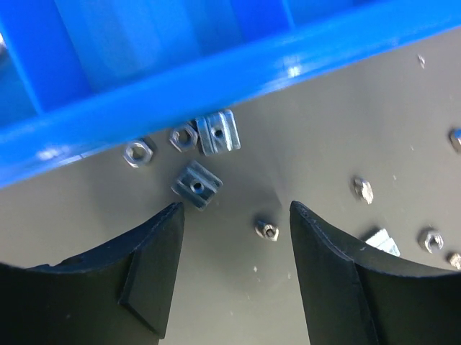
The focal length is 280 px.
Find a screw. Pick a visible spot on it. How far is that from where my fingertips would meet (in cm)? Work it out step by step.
Where the fingertips would meet: pixel (236, 209), depth ≈ 14.9 cm
Screw: pixel (266, 230), depth ≈ 15.7 cm
Forward = object depth - fingertip depth = 15.7 - 14.9 = 0.8 cm
Right of the fingertips ≈ 1.7 cm
Down from the fingertips ≈ 1.3 cm
Straight-line distance = sqrt(forward^2 + right^2 + down^2) = sqrt(0.8^2 + 1.7^2 + 1.3^2) = 2.3 cm
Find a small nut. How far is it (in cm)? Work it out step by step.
Position in the image: (183, 136)
Opposite edges: (171, 144), (196, 131)
Size in the image = sqrt((196 - 171)^2 + (144 - 131)^2) = 28 px
True size ≈ 1.5 cm
Distance = focal length * true size / size in the image = 280 * 1.5 / 28 = 15.0 cm
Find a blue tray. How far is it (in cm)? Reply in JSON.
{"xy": [99, 73], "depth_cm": 13.5}
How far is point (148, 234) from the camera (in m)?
0.098
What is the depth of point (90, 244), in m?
0.148
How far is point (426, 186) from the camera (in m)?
0.171
